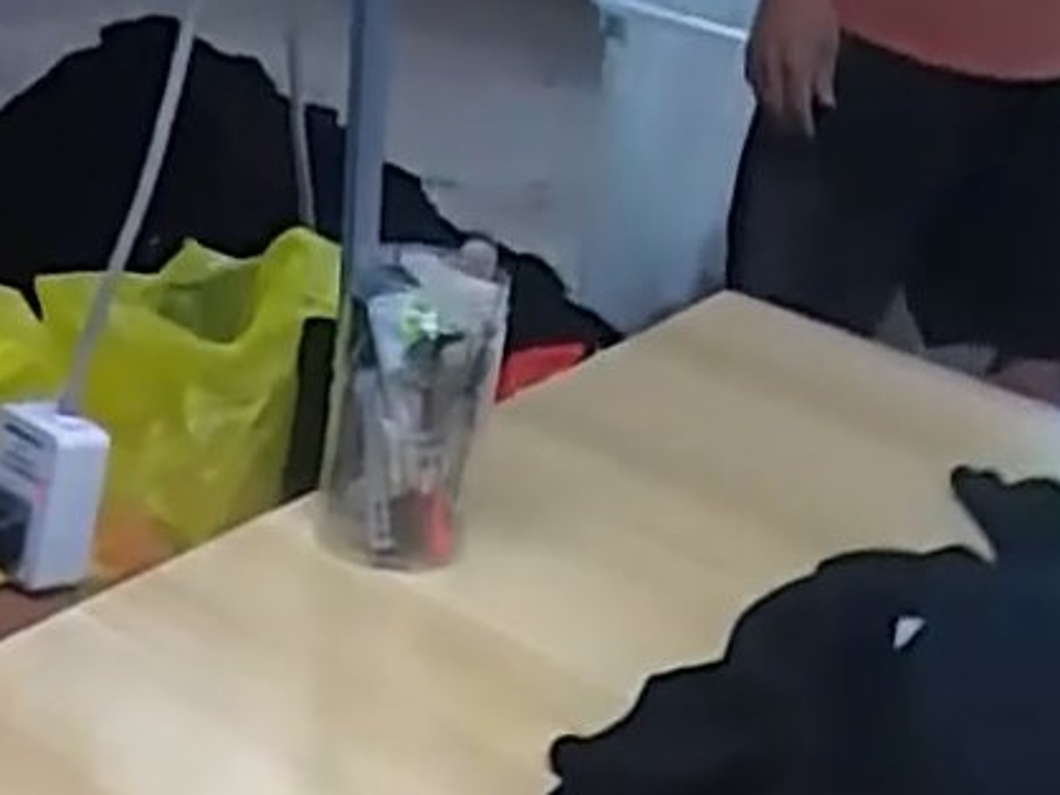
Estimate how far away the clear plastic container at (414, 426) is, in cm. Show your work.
Edges: (435, 247), (390, 568)
True size ≈ 17.2 cm
Size in the image = sqrt((435 - 390)^2 + (568 - 247)^2) = 324 px
Focal length ≈ 1620 px
Distance from the camera = focal length * true size / size in the image = 1620 * 17.2 / 324 = 86.0 cm
